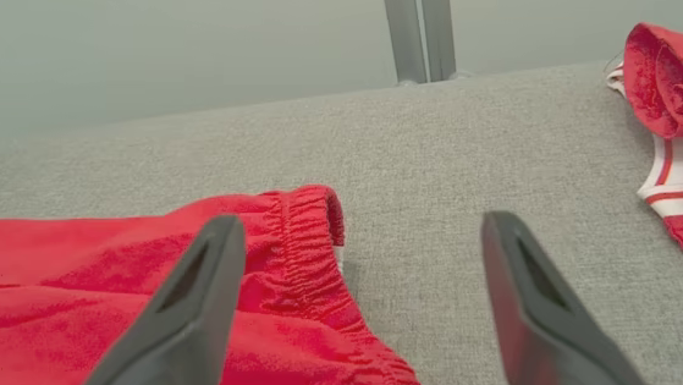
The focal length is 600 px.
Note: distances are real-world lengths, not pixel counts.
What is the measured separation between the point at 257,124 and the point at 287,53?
342mm

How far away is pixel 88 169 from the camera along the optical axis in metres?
0.419

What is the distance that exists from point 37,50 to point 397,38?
1.551ft

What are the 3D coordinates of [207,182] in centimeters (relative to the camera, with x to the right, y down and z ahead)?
(-8.0, -0.6, 36.1)

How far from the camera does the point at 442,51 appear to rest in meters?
0.724

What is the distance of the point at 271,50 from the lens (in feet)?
2.451

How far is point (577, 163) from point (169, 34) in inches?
23.09

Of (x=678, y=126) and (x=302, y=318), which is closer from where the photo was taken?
(x=302, y=318)

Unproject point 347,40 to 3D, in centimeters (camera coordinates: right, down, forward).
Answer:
(0.7, -18.3, 72.8)

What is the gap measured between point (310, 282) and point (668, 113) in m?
0.196

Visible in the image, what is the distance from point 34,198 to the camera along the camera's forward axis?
39.3 cm

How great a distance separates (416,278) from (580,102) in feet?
0.595

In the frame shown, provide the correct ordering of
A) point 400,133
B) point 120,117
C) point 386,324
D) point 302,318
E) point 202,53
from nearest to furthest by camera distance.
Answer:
point 302,318 < point 386,324 < point 400,133 < point 202,53 < point 120,117

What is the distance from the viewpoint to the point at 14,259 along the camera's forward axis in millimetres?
261

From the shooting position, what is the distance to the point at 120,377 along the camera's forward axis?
7.4 cm

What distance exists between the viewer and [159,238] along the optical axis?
22.8cm

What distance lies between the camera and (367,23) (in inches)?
28.12

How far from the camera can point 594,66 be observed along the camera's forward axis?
1.375ft

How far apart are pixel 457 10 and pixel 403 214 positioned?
46.5 cm

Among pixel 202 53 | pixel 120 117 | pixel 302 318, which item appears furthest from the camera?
pixel 120 117

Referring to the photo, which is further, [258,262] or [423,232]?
[423,232]

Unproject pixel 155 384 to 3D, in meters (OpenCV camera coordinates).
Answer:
(-0.023, 0.024, 0.074)
